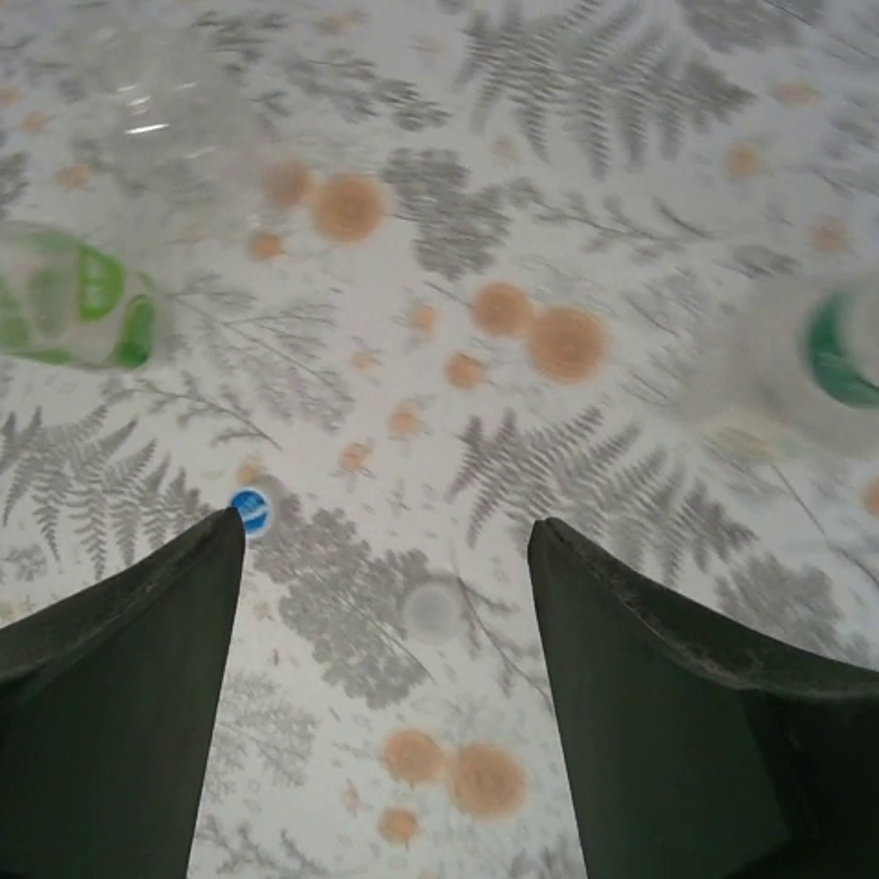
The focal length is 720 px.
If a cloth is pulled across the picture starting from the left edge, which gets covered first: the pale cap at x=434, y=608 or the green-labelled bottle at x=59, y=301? The green-labelled bottle.
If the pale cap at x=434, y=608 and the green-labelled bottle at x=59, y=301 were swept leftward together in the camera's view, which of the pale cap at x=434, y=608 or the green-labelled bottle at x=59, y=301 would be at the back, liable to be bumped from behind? The pale cap.
